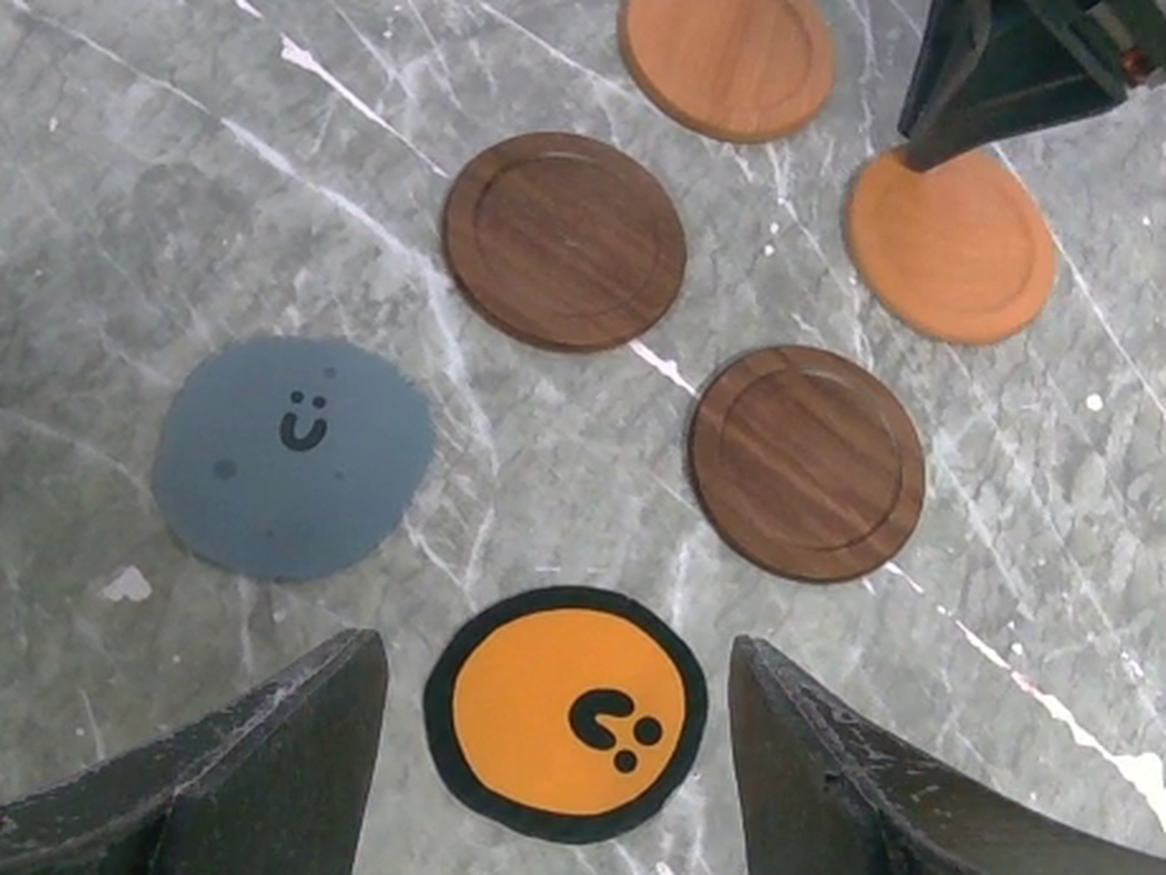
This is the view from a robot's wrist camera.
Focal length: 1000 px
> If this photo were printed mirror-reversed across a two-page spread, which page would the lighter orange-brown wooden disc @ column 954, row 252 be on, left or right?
left
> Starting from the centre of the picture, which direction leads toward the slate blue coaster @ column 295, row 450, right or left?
left
